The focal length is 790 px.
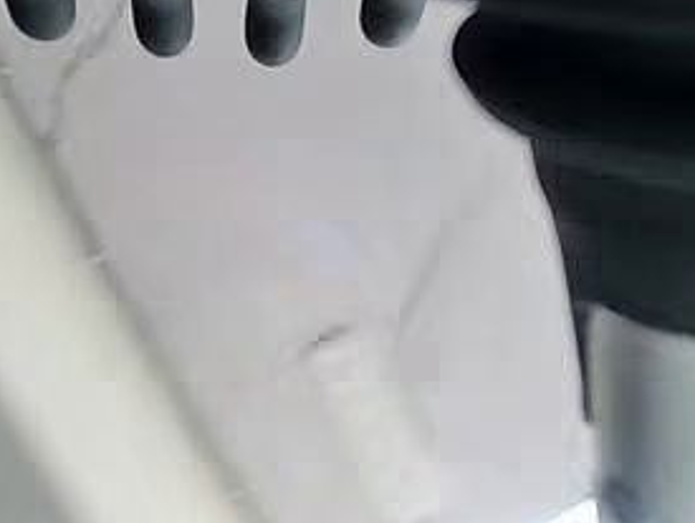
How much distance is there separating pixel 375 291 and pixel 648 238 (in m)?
0.742

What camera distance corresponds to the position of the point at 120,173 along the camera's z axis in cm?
75.4

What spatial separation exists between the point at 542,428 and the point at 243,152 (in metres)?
0.420

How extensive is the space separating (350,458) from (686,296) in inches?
29.76

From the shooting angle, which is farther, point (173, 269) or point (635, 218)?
point (173, 269)

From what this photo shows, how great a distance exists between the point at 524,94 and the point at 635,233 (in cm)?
1.5

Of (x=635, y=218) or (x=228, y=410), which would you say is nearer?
(x=635, y=218)

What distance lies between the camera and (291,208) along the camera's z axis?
2.594ft

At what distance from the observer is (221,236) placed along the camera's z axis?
30.54 inches

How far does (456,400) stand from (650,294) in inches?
30.43

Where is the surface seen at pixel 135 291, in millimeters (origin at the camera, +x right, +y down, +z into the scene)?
(-210, 29, 758)

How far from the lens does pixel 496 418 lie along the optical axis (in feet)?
2.746

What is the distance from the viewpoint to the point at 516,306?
83.8 cm

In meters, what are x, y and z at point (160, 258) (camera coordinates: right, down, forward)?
(-0.186, -0.003, 0.763)

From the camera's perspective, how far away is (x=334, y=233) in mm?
800

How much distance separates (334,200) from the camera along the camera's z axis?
0.799 meters

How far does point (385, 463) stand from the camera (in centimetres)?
81.1

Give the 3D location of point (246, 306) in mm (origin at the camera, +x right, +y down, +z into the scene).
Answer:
(-104, 45, 782)

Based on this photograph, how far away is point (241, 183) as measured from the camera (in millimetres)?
779

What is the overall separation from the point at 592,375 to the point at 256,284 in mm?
706
